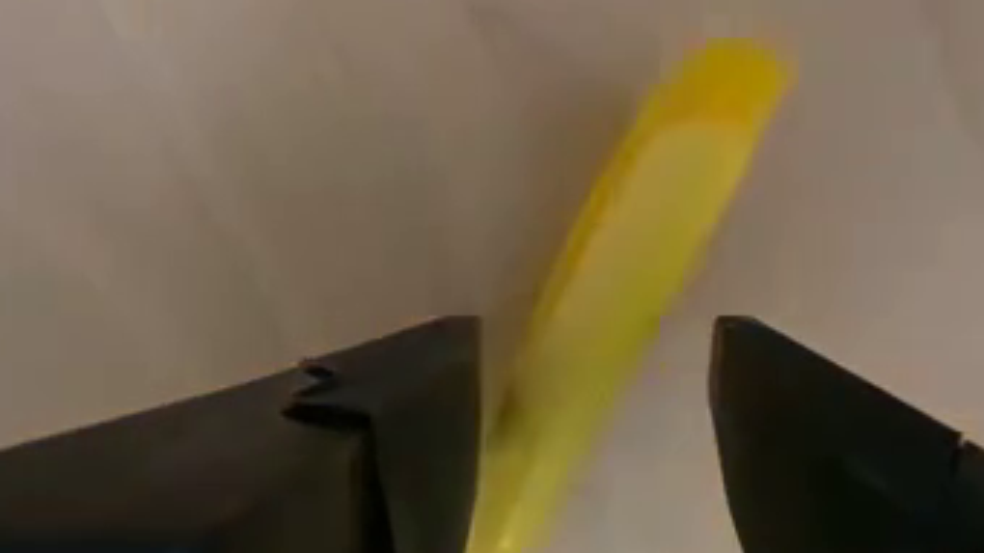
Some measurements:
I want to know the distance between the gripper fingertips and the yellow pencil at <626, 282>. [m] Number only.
0.011
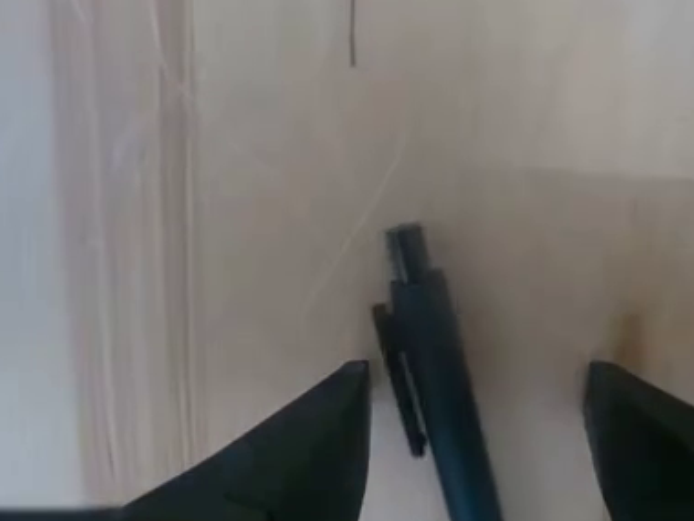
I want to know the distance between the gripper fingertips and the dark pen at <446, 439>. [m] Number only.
0.013
